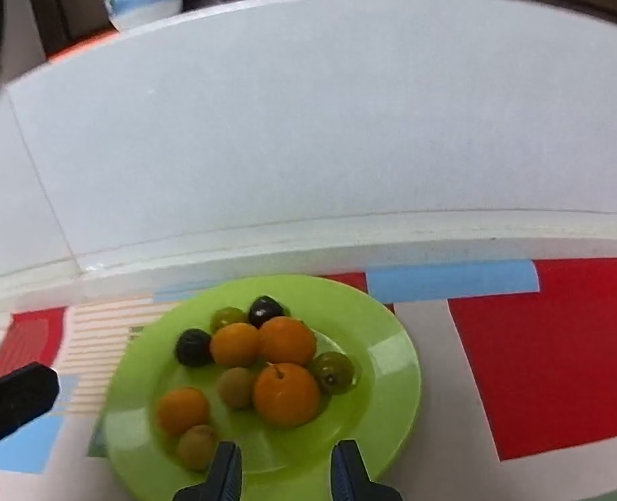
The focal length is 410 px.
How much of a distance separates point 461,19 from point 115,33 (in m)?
0.262

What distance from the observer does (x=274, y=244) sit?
1.172 ft

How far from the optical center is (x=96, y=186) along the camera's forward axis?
12.80 inches

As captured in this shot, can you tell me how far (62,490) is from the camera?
0.209 m

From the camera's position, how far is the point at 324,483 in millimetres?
195

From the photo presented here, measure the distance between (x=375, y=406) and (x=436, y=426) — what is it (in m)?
0.043

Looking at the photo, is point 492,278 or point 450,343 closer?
point 450,343

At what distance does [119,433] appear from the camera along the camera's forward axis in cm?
23.0

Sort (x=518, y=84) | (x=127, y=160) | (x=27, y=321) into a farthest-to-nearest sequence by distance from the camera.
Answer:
1. (x=27, y=321)
2. (x=127, y=160)
3. (x=518, y=84)

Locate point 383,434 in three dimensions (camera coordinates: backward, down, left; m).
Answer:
(-0.216, 0.103, -0.045)

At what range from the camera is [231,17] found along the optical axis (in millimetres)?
260

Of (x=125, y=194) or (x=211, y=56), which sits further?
(x=125, y=194)

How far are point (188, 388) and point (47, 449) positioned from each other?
0.135m

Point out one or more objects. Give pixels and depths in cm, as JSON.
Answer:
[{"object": "fruit", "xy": [286, 394], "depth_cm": 22.8}]

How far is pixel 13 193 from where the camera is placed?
1.050ft

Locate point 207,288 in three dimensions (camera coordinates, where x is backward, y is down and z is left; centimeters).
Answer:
(-35.9, 3.2, 9.0)

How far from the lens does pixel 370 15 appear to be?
0.854 feet

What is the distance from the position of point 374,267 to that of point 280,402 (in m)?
0.161
